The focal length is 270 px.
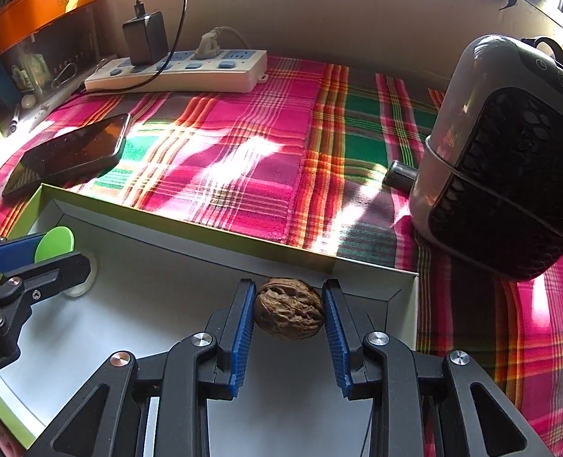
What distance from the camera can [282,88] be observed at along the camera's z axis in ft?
0.88

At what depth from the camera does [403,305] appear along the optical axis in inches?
4.41

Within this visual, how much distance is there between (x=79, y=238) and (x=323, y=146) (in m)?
0.20

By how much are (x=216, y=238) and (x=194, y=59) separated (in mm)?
261

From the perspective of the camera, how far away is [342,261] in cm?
11.4

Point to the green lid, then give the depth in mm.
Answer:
(56,243), 118 mm

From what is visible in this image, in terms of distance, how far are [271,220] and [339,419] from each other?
0.12 m

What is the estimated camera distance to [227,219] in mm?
168

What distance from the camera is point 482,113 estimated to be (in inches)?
3.35

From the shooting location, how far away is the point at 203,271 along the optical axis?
145mm

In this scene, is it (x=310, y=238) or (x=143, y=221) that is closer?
(x=143, y=221)

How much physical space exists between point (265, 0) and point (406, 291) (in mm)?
409

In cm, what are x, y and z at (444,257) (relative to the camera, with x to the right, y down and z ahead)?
(10.5, 2.0, 15.4)

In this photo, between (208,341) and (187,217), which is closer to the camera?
(208,341)

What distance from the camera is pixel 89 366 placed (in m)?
0.11

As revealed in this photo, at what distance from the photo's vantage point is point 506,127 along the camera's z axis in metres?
0.08

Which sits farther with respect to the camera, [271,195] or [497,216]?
[271,195]

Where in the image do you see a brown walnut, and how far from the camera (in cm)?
(289,309), 10.4 cm

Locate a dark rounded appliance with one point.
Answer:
(520,155)

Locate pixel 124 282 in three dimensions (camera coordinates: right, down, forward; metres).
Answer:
(-0.092, 0.032, 0.140)
